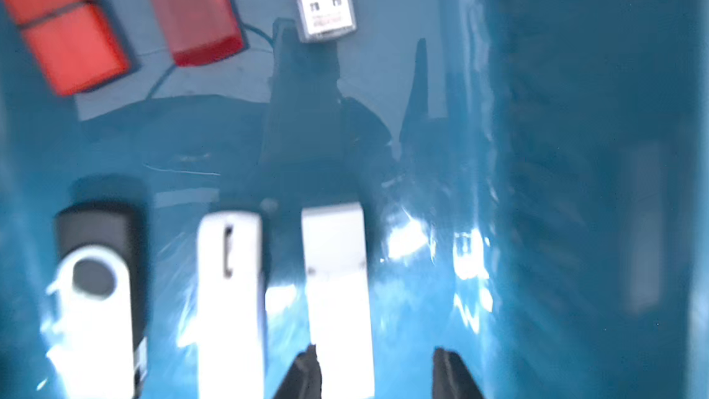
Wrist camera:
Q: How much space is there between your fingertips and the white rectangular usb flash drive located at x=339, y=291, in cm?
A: about 3.0 cm
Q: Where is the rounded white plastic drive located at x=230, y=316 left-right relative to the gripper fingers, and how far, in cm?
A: left: 4.3 cm
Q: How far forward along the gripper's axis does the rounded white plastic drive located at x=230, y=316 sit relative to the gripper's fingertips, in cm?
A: about 1.9 cm
